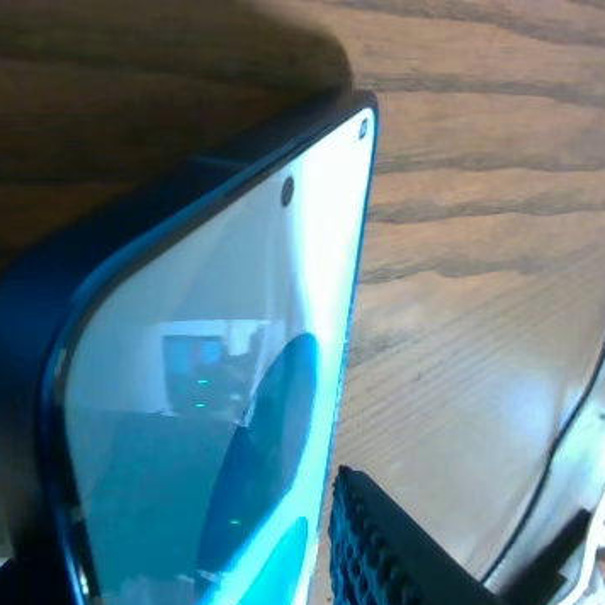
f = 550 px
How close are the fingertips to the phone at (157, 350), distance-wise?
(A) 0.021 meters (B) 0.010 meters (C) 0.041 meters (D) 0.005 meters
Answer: C
